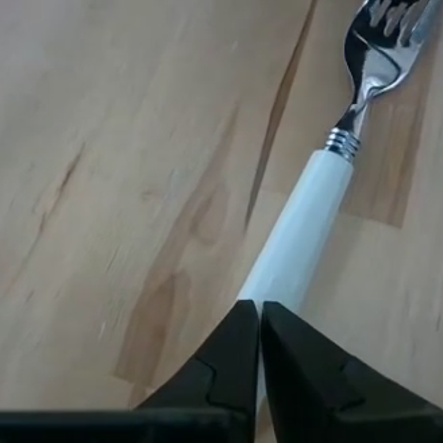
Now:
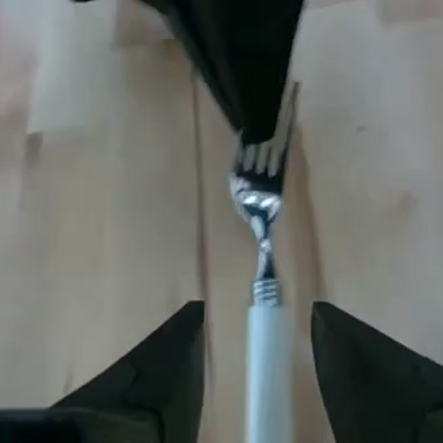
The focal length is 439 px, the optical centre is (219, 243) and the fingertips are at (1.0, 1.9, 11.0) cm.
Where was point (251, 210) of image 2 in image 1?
[361, 70]
